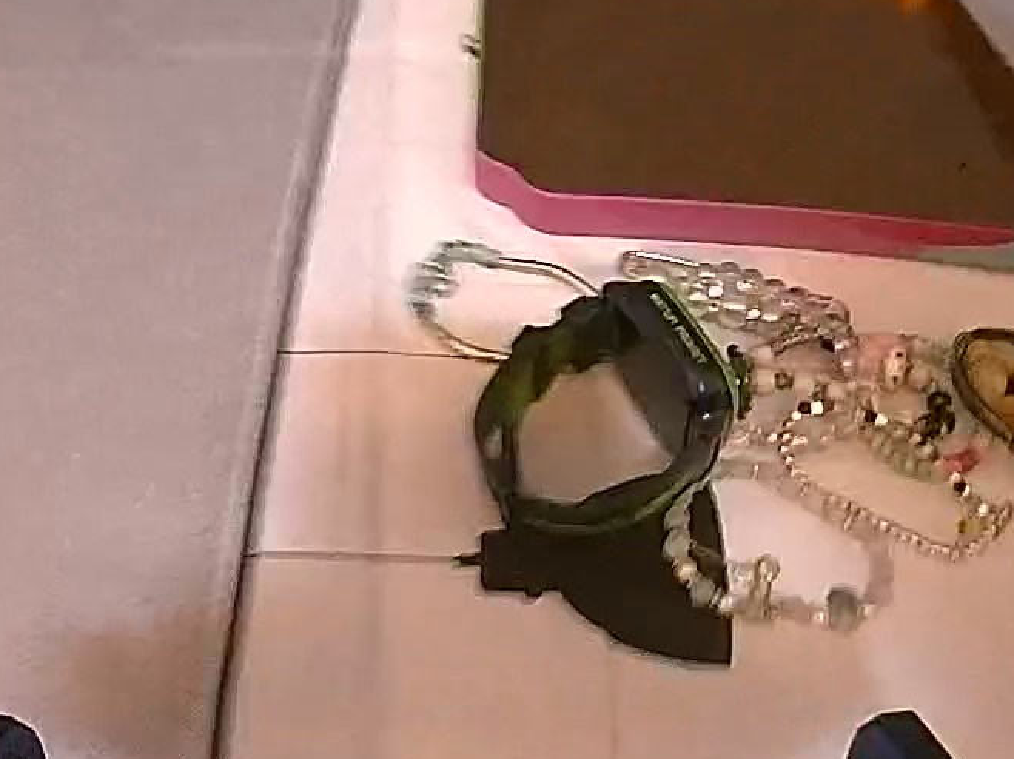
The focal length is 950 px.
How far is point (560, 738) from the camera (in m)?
0.208
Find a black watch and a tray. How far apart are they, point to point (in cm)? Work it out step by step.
Black watch: pixel (684, 382), depth ≈ 22.6 cm
Tray: pixel (684, 77), depth ≈ 36.6 cm
Offset in the image plane ≈ 14.4 cm
Depth offset = 36.6 - 22.6 = 14.0 cm
Straight-line distance = √(offset in the image plane² + depth offset²) = √(14.4² + 14.0²) = 20.1 cm
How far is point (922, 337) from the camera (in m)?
0.281
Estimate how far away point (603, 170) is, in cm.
32.6
